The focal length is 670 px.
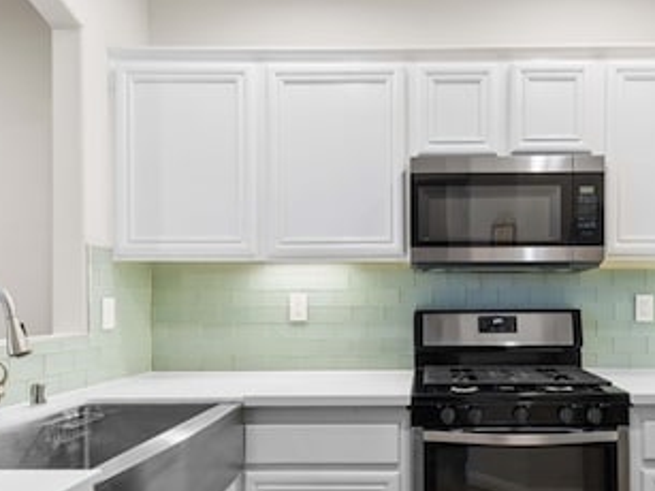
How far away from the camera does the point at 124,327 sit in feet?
9.37

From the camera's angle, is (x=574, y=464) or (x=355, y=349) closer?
(x=574, y=464)

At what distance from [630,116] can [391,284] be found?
120 cm

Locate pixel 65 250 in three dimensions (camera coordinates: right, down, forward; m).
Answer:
(-0.92, 0.03, 2.59)

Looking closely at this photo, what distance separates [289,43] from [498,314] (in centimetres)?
150

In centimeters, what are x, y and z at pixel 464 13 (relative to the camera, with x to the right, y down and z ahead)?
(61, -101, 302)

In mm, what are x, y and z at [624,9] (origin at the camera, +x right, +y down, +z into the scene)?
(1304, -1031, 2905)

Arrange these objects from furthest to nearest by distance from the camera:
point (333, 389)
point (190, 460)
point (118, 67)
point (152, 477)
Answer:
1. point (118, 67)
2. point (333, 389)
3. point (190, 460)
4. point (152, 477)

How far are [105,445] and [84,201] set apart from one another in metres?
1.01

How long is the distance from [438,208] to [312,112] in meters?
0.64

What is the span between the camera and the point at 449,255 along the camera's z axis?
251 cm

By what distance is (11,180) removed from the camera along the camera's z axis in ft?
10.9

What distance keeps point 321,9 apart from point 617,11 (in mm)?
1300

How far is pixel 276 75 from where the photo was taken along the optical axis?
9.13ft

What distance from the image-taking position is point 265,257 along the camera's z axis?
2744 millimetres

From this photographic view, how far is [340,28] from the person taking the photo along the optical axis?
3.10 metres

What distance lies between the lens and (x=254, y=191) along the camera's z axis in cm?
276

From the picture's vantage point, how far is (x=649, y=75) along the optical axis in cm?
256

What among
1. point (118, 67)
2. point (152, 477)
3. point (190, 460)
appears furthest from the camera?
point (118, 67)

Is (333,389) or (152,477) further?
(333,389)

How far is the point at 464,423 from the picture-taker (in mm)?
2179

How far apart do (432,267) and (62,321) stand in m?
1.37

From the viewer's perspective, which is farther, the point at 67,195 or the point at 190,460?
the point at 67,195
